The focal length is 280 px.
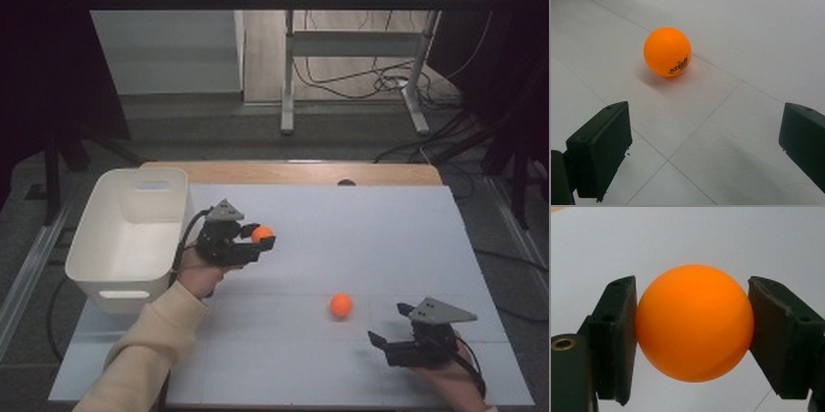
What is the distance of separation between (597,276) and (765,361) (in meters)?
0.215

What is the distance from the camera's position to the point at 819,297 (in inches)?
12.64

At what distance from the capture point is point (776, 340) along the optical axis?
0.091 meters

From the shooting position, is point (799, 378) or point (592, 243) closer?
point (799, 378)

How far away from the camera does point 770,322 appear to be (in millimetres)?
95

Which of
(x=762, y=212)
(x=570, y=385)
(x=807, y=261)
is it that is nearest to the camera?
(x=570, y=385)

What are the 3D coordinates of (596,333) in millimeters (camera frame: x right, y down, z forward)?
(-27, 7, 80)

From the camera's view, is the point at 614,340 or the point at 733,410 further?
the point at 733,410

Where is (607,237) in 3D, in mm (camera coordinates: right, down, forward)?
(-92, -82, 314)

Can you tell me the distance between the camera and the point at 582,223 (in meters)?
0.321

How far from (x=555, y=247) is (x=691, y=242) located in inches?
5.96

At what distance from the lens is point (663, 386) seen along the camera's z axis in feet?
0.701

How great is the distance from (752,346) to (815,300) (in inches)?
9.34

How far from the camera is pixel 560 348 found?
73 mm

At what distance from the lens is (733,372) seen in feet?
0.769

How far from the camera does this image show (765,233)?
38.4 cm

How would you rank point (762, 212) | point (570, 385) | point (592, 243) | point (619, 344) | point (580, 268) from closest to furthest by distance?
1. point (570, 385)
2. point (619, 344)
3. point (580, 268)
4. point (592, 243)
5. point (762, 212)

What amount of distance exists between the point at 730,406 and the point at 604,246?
0.210 metres

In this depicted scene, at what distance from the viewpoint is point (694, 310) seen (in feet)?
0.311

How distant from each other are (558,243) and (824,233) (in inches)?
14.10

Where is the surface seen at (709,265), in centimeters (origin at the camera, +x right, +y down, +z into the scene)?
(2.4, -4.9, 31.7)

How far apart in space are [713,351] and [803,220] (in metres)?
0.397

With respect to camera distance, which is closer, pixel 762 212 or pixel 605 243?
pixel 605 243
